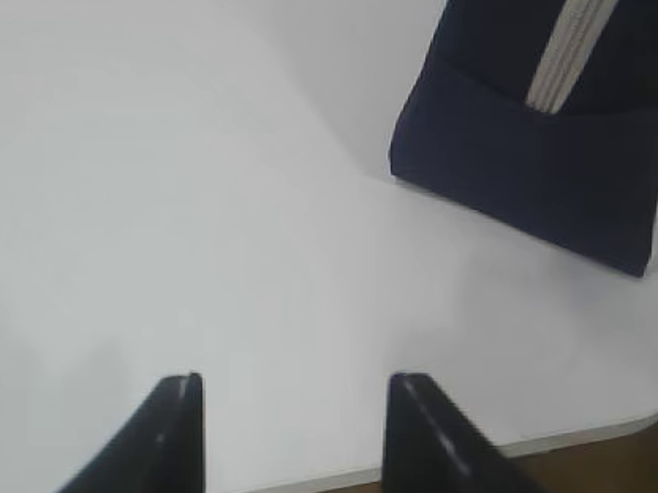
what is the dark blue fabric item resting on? the dark blue fabric item is on the white table.
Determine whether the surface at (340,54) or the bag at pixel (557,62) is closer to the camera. The bag at pixel (557,62).
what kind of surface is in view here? it's a plain white tabletop with a smooth finish.
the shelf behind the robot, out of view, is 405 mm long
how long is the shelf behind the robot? the shelf behind the robot is 405 mm long.
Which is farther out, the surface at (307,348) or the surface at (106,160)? The surface at (106,160).
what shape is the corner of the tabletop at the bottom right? rounded
